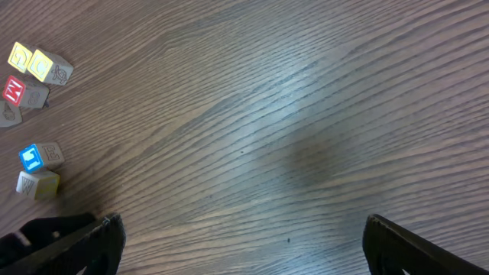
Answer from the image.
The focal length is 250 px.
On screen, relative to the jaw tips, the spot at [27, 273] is lower.
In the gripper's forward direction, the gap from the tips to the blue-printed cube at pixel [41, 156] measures 20 centimeters.
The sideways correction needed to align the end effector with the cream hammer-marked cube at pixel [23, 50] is 27 centimeters to the left.
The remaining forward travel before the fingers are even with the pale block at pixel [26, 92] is 23 centimeters.
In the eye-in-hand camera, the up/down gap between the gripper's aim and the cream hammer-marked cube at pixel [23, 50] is 4 centimeters up.
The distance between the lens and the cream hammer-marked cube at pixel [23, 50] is 30 centimeters.
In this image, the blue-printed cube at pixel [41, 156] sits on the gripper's left.
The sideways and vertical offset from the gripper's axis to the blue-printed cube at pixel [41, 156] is 25 centimeters to the left and 8 centimeters down.
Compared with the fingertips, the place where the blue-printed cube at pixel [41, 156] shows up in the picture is higher.
